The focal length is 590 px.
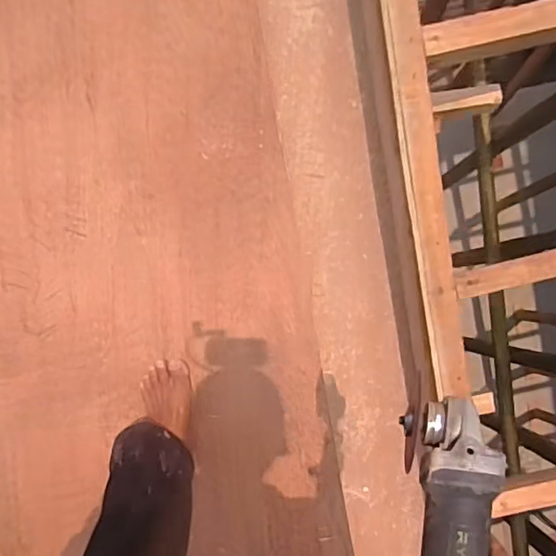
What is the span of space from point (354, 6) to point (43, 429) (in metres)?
0.996

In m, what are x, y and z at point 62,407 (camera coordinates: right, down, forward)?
(-0.379, 0.236, 1.040)

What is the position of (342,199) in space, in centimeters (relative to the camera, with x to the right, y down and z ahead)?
(13.3, -14.6, 124.7)

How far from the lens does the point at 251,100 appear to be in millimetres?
1062

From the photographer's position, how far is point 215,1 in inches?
42.30

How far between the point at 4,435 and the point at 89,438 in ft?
0.482

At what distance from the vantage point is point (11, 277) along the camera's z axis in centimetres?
106.1

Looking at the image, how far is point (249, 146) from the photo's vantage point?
1.056 meters

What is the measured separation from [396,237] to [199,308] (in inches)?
17.61

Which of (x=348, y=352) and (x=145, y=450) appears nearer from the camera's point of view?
(x=145, y=450)

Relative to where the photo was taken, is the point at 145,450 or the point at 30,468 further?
the point at 30,468

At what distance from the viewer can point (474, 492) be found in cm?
47.9

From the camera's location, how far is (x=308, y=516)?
1022 millimetres

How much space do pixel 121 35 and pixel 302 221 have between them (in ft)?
1.453

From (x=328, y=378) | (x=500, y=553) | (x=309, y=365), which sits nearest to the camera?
(x=500, y=553)

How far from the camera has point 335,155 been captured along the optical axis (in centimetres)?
126.8

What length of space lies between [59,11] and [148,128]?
0.735 ft

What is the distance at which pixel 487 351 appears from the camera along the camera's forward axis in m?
2.546

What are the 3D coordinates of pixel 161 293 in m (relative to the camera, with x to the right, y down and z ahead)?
(-0.202, 0.036, 1.060)

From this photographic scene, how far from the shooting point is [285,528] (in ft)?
3.355

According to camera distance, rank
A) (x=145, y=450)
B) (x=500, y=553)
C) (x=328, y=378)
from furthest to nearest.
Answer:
(x=328, y=378) > (x=145, y=450) > (x=500, y=553)

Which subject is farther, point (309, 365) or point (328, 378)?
point (328, 378)

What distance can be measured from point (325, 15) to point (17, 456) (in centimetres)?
101.5
